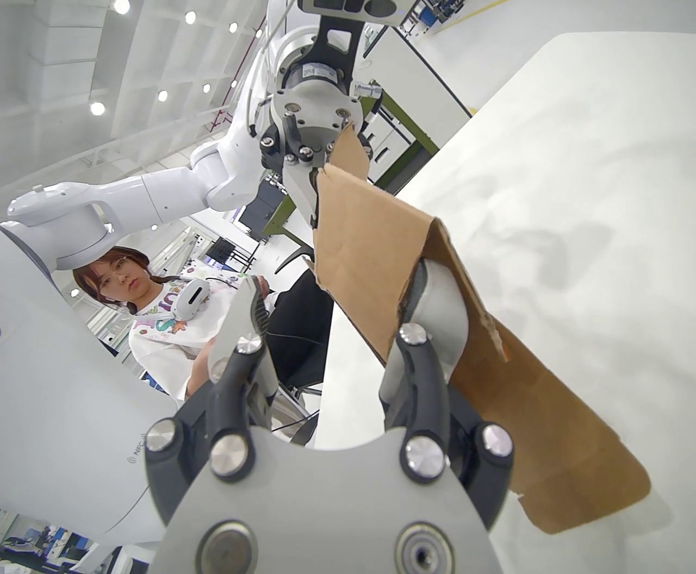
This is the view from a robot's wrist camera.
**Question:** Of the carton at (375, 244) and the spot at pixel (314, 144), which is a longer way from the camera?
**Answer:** the spot at pixel (314, 144)

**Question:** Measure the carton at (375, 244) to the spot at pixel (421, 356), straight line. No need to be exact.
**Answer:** approx. 5 centimeters

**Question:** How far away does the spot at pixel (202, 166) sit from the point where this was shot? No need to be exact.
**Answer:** approx. 43 centimeters

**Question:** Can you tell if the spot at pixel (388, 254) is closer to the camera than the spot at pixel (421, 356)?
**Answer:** no

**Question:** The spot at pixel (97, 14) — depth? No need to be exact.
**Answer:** approx. 302 centimeters

